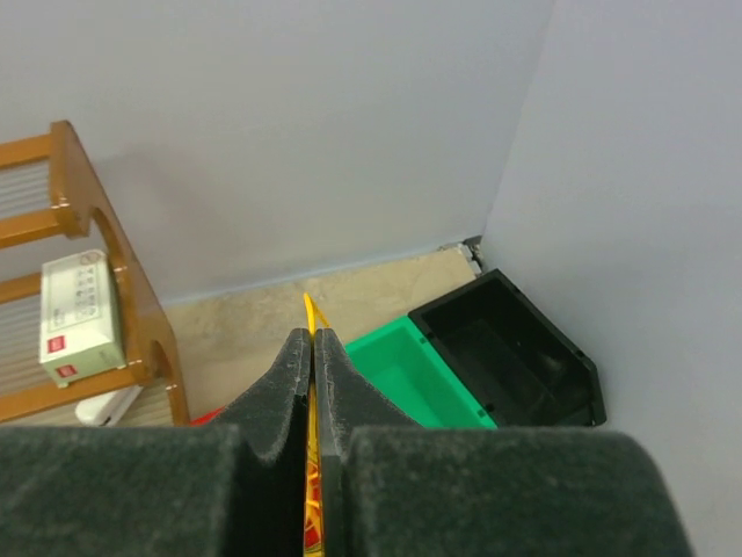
- Hey, how wide's the small white box at column 81, row 351?
- approximately 60 mm
- Distance of the small white box at column 81, row 351 from the lens?
- approximately 376 mm
